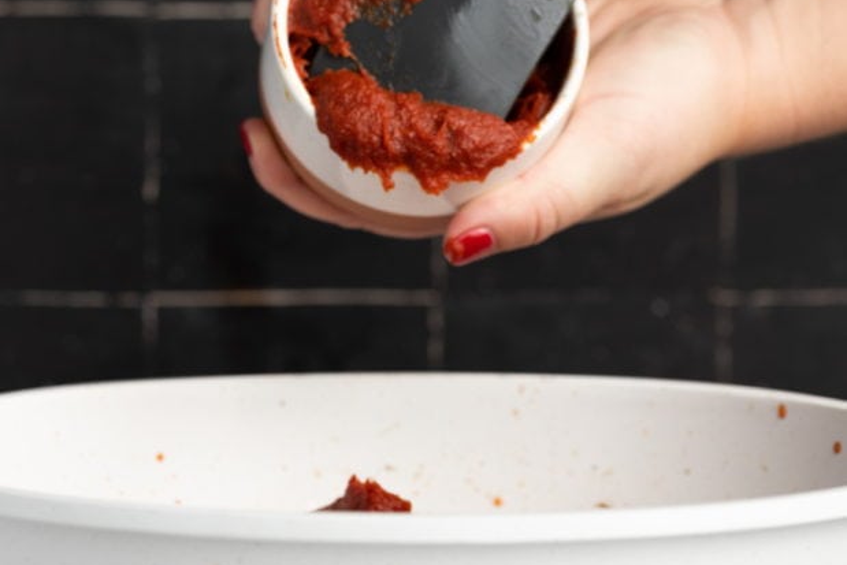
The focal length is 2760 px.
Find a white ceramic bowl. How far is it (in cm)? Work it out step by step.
Location: (316, 145)
Endpoints: (271, 10), (487, 189)
Span in the image = sqrt((487 - 271)^2 + (189 - 10)^2) = 281 px
Real span ≈ 7.6 cm
Distance from the camera = focal length * real span / span in the image = 2760 * 7.6 / 281 = 74.6 cm
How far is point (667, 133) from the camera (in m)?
0.83
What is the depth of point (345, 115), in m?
0.72
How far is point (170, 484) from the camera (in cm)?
76.8
